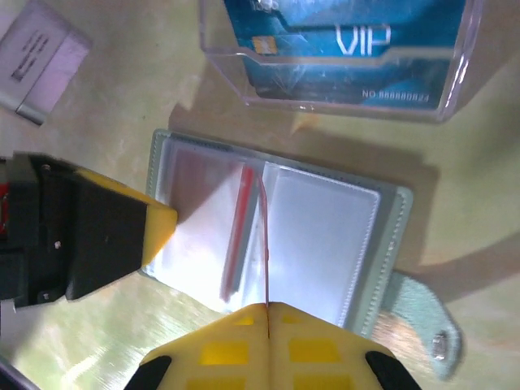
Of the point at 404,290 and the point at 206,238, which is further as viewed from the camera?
the point at 206,238

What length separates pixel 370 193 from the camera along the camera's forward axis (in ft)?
0.49

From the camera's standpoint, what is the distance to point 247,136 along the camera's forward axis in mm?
183

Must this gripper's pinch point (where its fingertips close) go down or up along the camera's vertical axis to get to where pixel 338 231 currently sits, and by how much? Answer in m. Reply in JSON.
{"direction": "up", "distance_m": 0.019}

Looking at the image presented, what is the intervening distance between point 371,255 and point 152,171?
0.15 m

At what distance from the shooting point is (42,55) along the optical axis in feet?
0.39

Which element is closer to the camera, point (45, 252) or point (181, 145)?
point (45, 252)

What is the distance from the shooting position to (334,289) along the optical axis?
0.535ft

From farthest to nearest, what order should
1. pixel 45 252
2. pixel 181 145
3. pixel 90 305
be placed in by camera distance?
pixel 90 305 → pixel 181 145 → pixel 45 252

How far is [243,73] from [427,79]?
0.299ft

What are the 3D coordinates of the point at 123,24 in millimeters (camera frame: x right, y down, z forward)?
(-96, -118, 216)

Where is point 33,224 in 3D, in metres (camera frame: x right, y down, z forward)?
(-0.083, 0.010, 0.113)

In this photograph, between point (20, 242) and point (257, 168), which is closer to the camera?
point (20, 242)

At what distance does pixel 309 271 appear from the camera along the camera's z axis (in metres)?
0.17

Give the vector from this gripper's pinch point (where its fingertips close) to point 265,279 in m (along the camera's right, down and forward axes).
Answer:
(0.000, 0.011, 0.084)

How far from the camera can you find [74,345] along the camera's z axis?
286mm

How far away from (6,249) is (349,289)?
0.479 feet

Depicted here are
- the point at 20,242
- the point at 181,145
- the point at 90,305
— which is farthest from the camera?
the point at 90,305

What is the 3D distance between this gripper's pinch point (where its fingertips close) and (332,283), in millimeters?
79

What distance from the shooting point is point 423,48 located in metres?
0.12

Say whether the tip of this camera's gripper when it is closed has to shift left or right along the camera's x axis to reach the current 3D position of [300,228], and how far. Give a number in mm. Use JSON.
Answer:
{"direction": "right", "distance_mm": 19}

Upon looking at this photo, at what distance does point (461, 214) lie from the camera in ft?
0.46

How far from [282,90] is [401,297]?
0.12 m

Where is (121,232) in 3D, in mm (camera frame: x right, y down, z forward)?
(-70, 18, 156)

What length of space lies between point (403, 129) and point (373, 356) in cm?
11.5

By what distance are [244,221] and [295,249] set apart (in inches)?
1.32

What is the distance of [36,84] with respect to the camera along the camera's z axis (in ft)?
0.39
